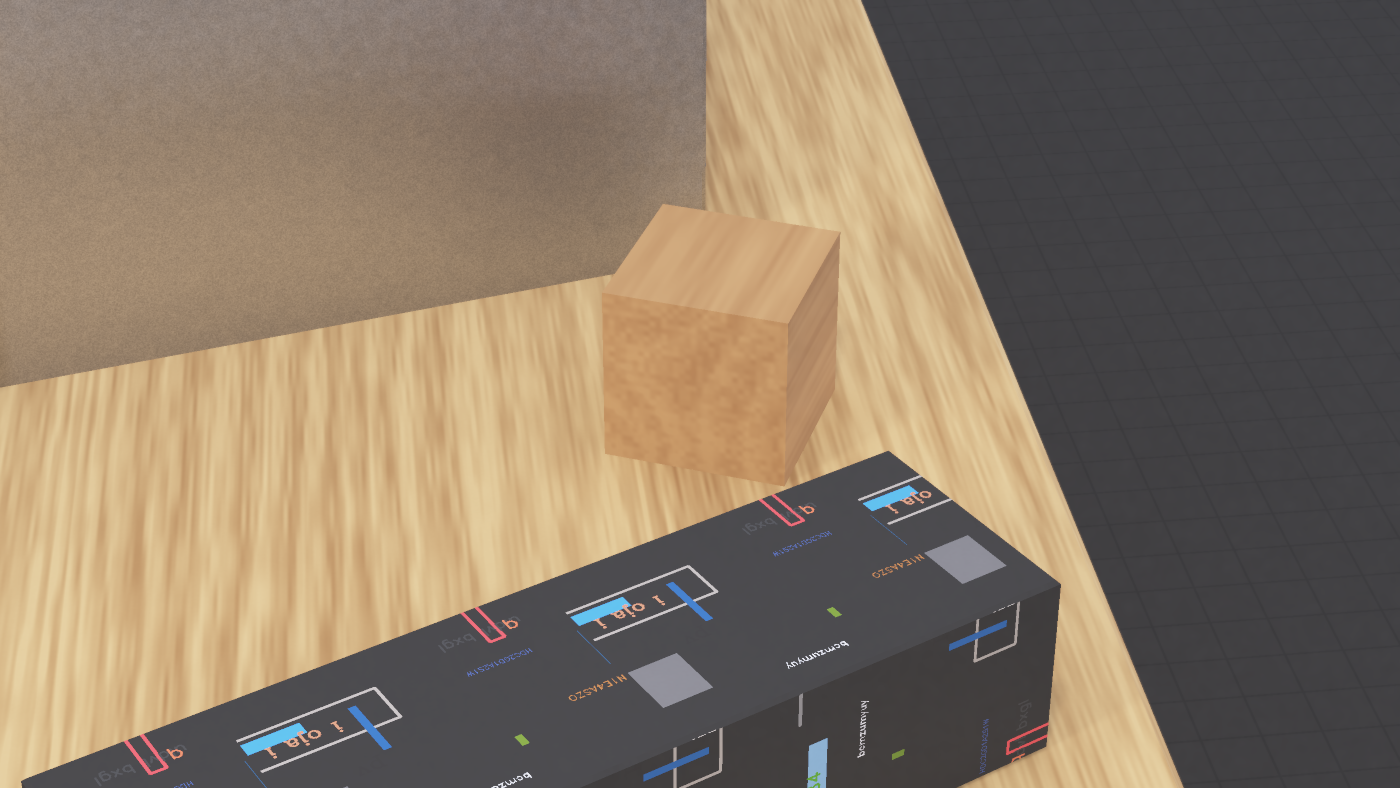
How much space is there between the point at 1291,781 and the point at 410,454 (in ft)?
4.120

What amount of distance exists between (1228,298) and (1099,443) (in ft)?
0.822

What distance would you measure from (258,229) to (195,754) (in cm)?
19.7

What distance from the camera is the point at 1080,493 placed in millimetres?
2029

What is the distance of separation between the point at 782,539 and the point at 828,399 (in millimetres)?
116

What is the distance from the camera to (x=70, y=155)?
605 millimetres

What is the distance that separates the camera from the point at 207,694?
536 millimetres

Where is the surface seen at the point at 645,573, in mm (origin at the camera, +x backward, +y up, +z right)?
(-502, -32, -10)

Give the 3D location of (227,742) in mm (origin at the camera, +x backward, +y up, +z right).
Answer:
(-462, -58, -78)

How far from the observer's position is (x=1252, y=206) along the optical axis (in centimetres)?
239.6

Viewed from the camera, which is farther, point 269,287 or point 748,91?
point 748,91

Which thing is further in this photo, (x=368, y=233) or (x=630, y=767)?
(x=368, y=233)

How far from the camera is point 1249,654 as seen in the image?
1869 millimetres

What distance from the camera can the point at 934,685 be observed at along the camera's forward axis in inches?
19.46

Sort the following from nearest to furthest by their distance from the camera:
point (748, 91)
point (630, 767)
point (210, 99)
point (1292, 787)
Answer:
point (630, 767) < point (210, 99) < point (748, 91) < point (1292, 787)

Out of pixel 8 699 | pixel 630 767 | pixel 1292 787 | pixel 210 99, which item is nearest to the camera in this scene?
pixel 630 767

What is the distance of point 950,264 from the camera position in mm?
676

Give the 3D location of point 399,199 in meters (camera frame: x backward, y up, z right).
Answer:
(-0.640, 0.045, -0.069)

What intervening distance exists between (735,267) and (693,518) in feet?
0.179

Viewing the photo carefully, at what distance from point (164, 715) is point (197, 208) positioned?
139 mm

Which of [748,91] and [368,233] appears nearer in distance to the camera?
[368,233]

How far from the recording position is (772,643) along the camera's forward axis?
48.5 cm

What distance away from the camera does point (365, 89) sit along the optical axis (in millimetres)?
622
